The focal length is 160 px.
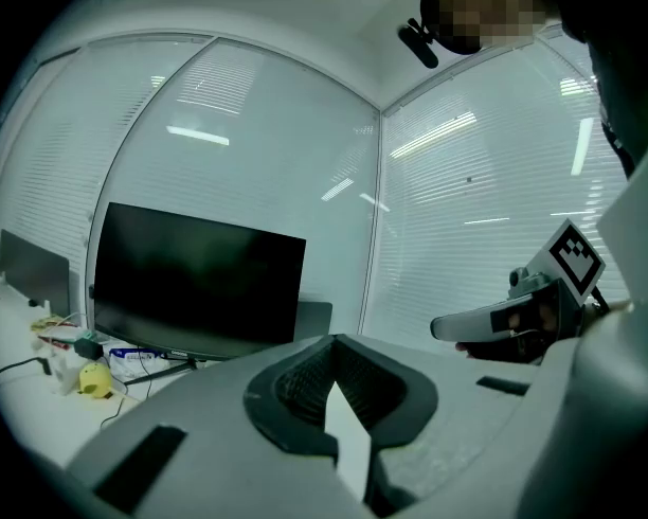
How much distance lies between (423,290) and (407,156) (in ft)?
2.439

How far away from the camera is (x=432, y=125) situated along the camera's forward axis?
0.602 m

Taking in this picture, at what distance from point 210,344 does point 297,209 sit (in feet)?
1.904

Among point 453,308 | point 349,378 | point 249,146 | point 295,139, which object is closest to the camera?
point 349,378

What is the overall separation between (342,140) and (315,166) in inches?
11.52

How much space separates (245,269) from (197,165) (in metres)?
0.487

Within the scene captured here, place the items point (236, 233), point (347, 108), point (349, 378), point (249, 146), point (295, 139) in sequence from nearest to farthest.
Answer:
point (349, 378) → point (236, 233) → point (249, 146) → point (295, 139) → point (347, 108)

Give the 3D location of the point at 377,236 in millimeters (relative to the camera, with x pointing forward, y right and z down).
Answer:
(864, 300, -128)

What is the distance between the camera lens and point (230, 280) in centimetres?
38.0

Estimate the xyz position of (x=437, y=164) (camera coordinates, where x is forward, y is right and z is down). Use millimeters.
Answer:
(586, 535, -450)

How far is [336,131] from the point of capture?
0.771m

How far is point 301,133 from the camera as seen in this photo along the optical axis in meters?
0.675

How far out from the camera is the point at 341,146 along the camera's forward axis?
2.581 feet

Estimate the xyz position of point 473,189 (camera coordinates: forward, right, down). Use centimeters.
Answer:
(44.3, 57.7, -27.3)

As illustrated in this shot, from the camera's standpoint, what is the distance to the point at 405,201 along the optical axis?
2.437ft

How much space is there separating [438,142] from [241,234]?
3.143 ft

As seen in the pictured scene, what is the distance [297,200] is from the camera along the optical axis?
2.202 feet

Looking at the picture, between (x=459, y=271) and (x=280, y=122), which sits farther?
(x=280, y=122)

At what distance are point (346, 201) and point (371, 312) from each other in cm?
60.9

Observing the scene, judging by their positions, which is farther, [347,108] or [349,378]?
[347,108]

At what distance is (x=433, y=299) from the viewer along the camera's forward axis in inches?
21.58

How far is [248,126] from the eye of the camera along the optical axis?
55.5 cm

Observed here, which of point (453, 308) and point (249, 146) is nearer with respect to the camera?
point (453, 308)
